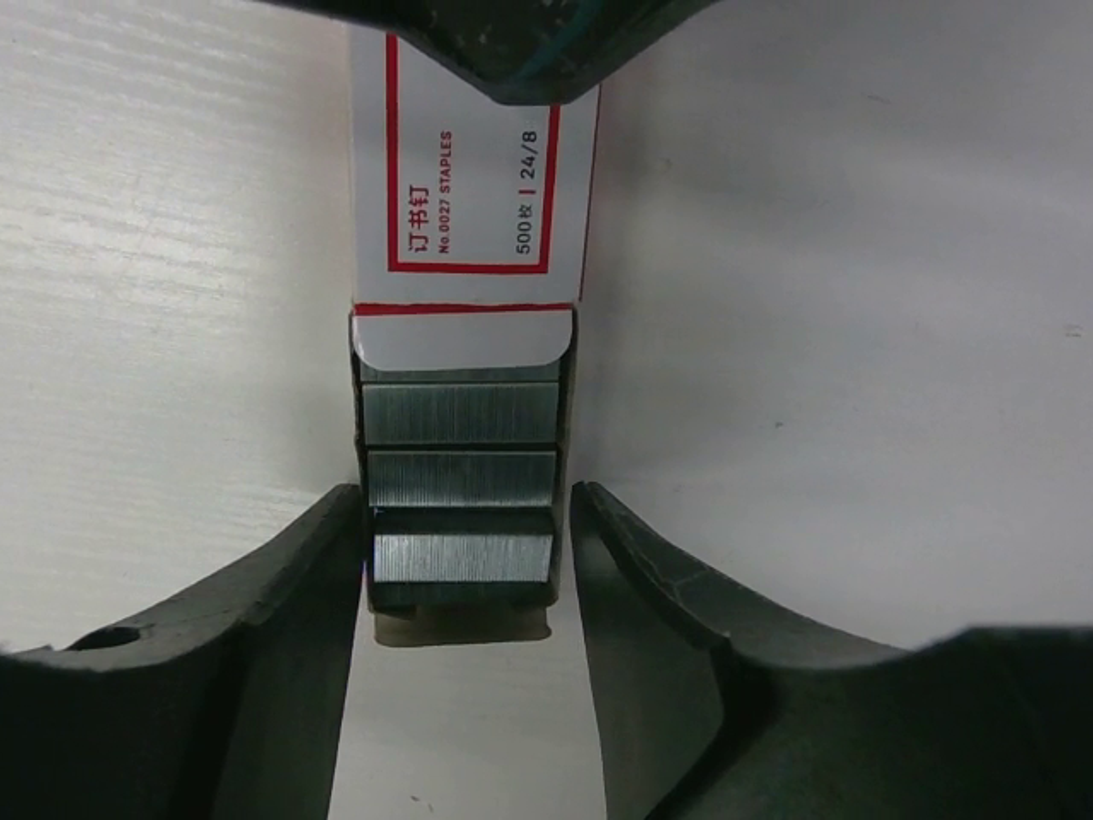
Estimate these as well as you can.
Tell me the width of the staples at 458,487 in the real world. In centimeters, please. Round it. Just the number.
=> 1
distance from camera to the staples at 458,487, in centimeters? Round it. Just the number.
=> 14
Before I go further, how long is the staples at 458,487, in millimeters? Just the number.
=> 34
